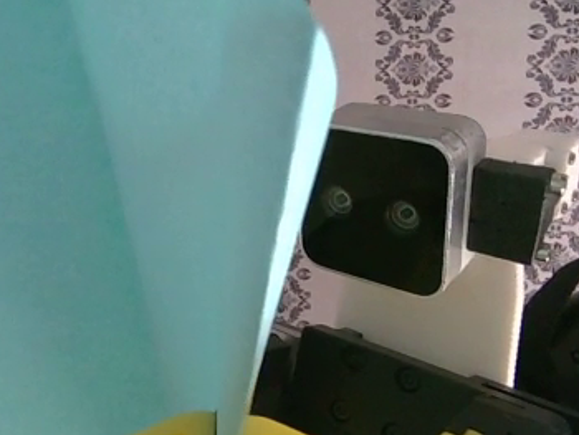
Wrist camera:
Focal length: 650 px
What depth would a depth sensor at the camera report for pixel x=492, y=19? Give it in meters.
Seen from the camera, pixel x=492, y=19 lies at a depth of 0.602 m.
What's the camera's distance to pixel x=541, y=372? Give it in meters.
The camera sees pixel x=541, y=372 at a depth of 0.222 m.
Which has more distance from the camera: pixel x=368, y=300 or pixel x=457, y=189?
Between pixel x=457, y=189 and pixel x=368, y=300, the object deeper in the scene is pixel x=368, y=300.
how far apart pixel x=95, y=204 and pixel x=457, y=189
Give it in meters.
The 3D distance between pixel x=95, y=204 and pixel x=457, y=189 comes to 0.088 m.
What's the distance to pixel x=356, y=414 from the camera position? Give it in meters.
From where the picture was taken, pixel x=356, y=414 is about 0.173 m away.
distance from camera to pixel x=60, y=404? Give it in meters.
The camera's distance to pixel x=60, y=404 comes out to 0.158 m.
